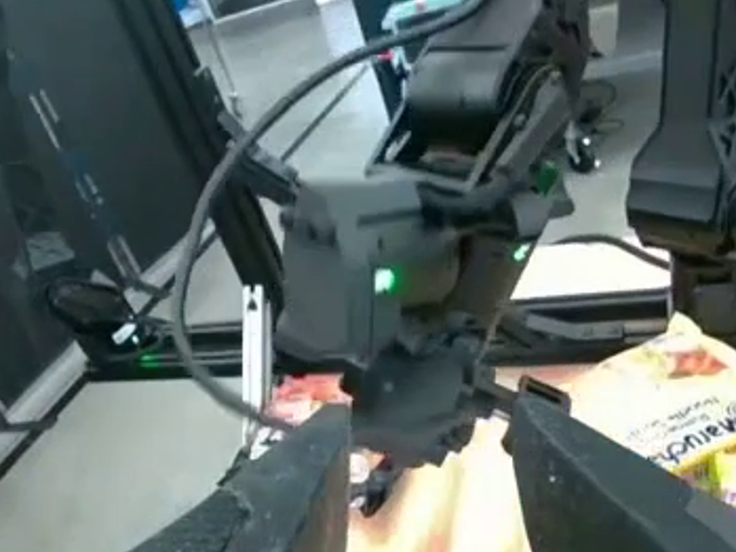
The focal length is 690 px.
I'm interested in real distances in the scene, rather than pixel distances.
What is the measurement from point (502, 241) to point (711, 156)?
0.198 meters

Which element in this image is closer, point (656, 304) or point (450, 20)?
point (450, 20)

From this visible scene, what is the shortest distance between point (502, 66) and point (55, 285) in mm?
529

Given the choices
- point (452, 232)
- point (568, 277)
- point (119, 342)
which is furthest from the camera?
point (119, 342)

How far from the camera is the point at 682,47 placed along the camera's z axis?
0.432m

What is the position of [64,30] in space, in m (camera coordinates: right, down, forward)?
(-1.182, -0.953, 2.672)

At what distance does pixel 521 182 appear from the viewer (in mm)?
322

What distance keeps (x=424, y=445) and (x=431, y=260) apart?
0.096 metres

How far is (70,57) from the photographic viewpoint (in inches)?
106.14

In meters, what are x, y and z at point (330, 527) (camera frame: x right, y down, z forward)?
(-0.005, 0.030, 0.080)

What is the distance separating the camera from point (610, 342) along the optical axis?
53.1cm

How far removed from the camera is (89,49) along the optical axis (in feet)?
9.073

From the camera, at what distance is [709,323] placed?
1.638 ft

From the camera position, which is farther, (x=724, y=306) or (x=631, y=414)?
(x=724, y=306)

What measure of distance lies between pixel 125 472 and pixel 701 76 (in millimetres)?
1855

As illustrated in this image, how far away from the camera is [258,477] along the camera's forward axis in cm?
7.5

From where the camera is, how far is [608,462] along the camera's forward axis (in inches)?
3.14

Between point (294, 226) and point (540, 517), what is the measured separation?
232mm

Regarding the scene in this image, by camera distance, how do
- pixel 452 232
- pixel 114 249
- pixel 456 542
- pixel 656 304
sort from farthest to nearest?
pixel 114 249 → pixel 656 304 → pixel 456 542 → pixel 452 232

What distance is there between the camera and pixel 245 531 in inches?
2.47

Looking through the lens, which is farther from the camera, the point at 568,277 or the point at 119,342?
the point at 119,342

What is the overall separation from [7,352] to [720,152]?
8.175 ft

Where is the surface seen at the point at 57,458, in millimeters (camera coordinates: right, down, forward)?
(-962, 567, 2065)
